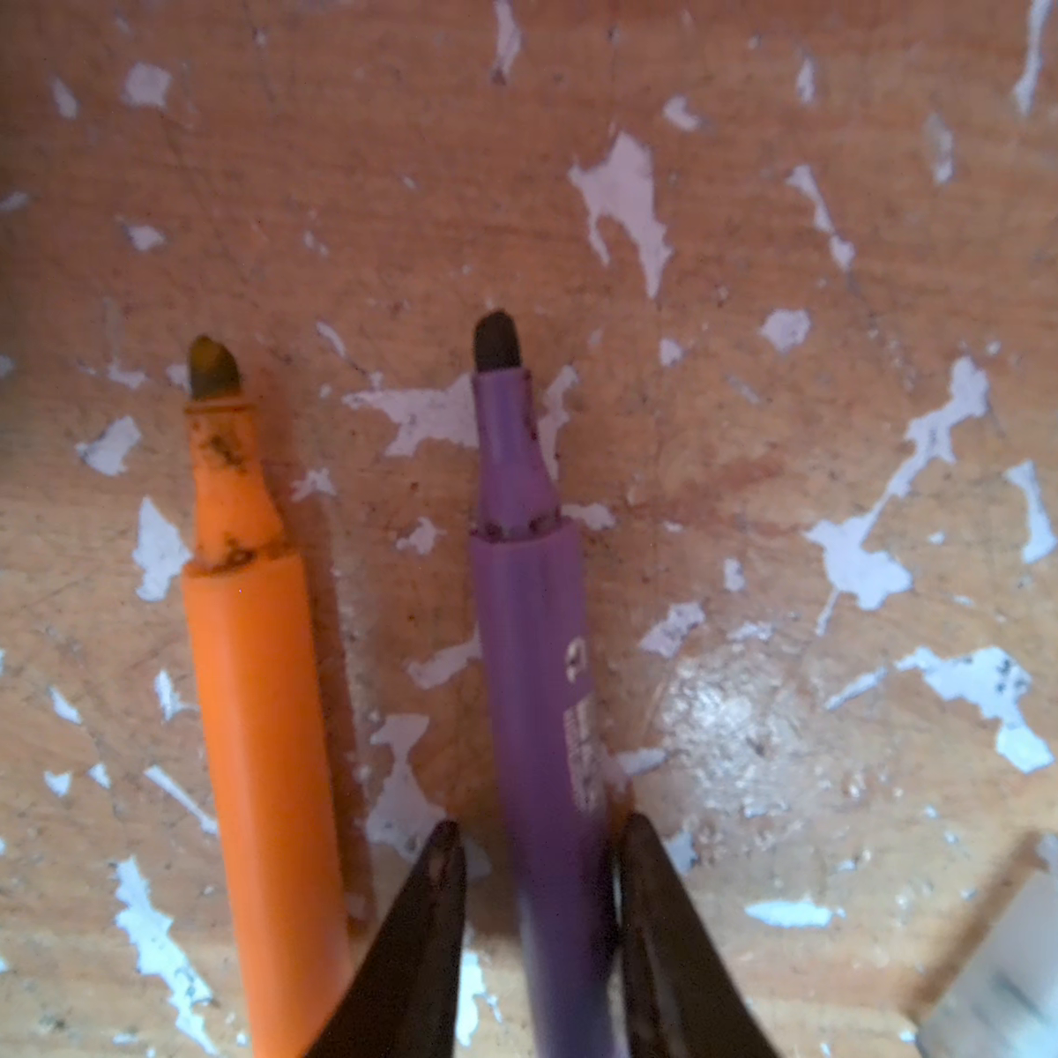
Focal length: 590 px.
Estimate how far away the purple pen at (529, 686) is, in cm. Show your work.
Physical span: about 1.4 cm
Edges: (488, 691), (591, 680)
Span in the image = sqrt((591 - 488)^2 + (691 - 680)^2) = 104 px
Depth = focal length * physical span / span in the image = 590 * 1.4 / 104 = 7.9 cm
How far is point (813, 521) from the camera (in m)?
0.089
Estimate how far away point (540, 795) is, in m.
0.080
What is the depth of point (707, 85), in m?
0.077
